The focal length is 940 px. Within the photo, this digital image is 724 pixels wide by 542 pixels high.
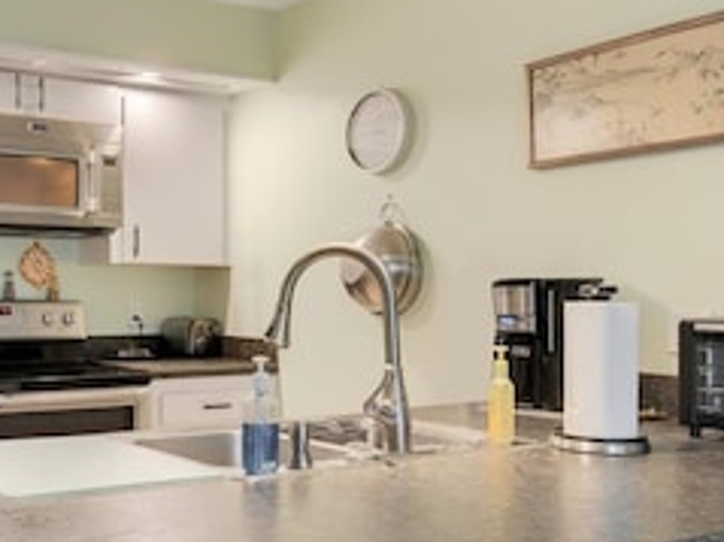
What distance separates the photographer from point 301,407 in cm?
393

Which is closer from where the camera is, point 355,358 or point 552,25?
point 552,25

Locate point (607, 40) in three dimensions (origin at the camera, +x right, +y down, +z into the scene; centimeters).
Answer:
(64, -64, 287)

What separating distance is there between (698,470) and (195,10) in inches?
106

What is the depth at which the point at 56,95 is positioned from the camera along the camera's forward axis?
356 cm

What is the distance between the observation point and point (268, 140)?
13.2 ft

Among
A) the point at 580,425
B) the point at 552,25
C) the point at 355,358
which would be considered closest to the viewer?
the point at 580,425

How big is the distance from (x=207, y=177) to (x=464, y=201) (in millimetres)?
1311

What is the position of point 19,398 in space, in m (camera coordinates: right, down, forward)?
(-1.19, 0.45, 3.10)

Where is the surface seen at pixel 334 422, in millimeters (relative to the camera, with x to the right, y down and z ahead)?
(-81, 378, 2390)

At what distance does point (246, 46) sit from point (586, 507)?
2.84 meters

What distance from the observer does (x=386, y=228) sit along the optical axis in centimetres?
345

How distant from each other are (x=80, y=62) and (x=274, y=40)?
90 cm

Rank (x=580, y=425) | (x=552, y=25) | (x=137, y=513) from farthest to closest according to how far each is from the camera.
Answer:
(x=552, y=25)
(x=580, y=425)
(x=137, y=513)

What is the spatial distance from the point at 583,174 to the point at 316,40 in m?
1.36

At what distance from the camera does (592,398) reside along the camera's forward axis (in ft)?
6.89

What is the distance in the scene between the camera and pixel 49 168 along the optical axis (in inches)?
138

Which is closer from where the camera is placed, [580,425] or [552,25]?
[580,425]

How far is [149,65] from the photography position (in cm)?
364

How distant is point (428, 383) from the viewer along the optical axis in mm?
3339

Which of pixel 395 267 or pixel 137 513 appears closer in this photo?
pixel 137 513

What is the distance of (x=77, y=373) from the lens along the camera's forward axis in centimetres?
345

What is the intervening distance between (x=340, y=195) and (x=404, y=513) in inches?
91.6
